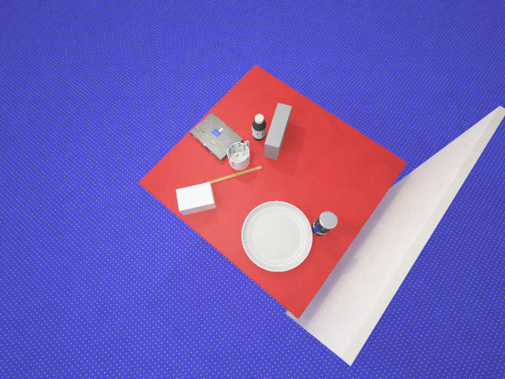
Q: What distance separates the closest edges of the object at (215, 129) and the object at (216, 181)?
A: 0.060 m
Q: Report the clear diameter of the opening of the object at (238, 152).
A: 0.073 m
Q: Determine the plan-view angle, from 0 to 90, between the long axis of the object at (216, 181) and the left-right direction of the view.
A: 18 degrees
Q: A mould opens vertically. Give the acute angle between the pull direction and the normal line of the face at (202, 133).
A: 0 degrees
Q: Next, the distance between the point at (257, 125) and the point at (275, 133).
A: 0.071 m
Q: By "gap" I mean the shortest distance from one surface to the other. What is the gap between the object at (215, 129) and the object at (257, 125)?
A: 0.040 m
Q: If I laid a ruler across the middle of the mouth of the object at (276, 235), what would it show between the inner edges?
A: 0.222 m
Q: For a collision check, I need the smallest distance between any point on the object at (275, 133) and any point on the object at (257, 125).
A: 0.018 m
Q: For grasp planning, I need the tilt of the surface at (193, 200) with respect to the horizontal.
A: 0 degrees
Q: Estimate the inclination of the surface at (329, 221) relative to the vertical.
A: 90 degrees
